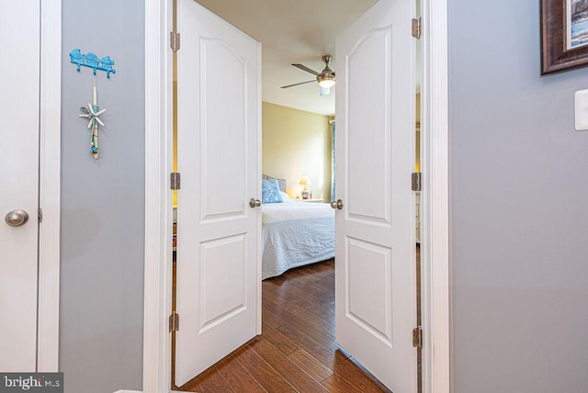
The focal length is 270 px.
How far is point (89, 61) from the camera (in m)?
1.136
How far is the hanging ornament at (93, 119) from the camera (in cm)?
114.1
